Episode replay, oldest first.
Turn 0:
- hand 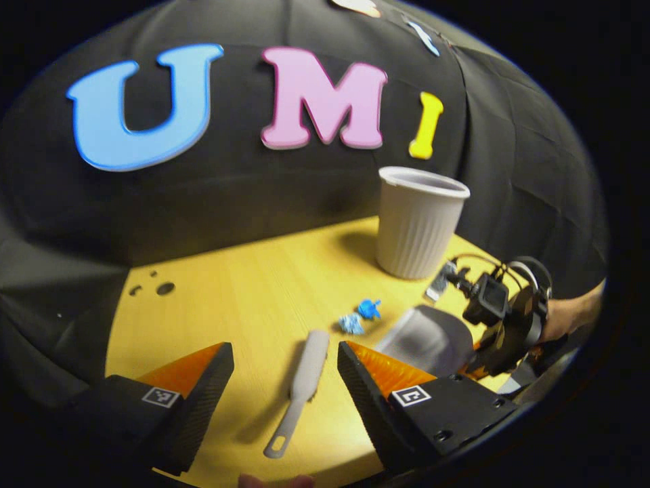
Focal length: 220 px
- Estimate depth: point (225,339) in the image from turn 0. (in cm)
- 30.2 centimetres
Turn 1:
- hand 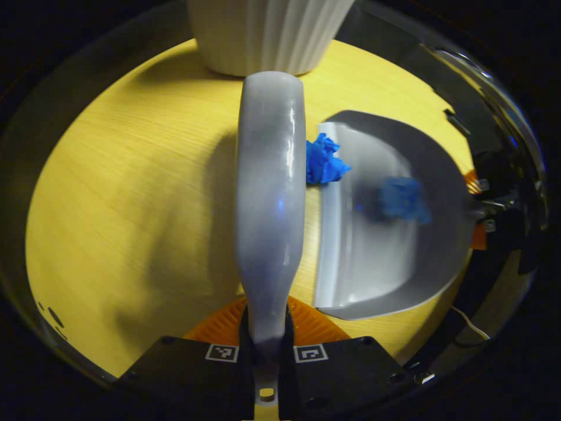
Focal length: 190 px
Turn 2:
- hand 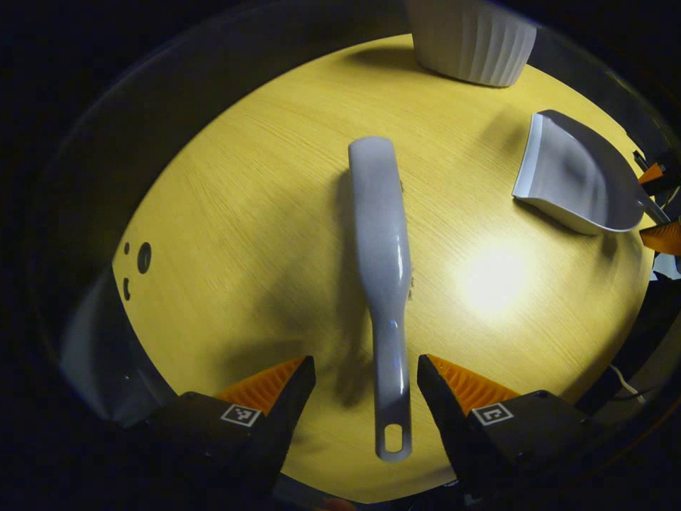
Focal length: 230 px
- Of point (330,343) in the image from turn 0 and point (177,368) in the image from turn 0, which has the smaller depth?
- point (177,368) in the image from turn 0
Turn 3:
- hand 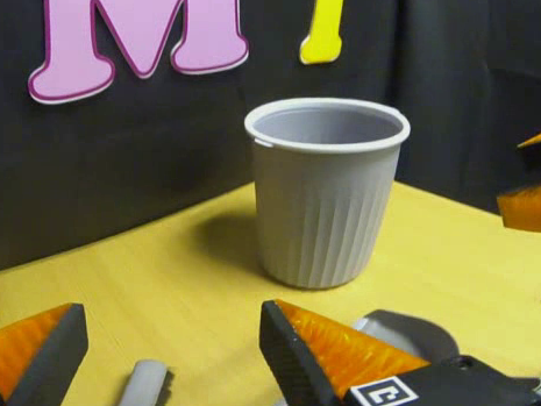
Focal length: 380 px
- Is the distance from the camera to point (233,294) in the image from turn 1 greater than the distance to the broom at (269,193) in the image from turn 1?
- yes
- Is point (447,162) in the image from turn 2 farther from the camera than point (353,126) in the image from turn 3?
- no
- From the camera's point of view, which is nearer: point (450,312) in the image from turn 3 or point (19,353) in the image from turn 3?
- point (19,353) in the image from turn 3
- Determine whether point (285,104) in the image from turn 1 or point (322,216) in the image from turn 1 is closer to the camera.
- point (285,104) in the image from turn 1
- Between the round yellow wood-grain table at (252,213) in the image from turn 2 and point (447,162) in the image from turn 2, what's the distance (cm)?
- 18.4 centimetres
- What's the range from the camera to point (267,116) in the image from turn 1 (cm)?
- 7.4 centimetres
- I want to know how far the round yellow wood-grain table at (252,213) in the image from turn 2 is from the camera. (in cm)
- 19.1 centimetres
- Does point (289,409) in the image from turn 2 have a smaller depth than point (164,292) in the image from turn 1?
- yes
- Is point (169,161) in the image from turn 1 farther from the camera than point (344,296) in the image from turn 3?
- no
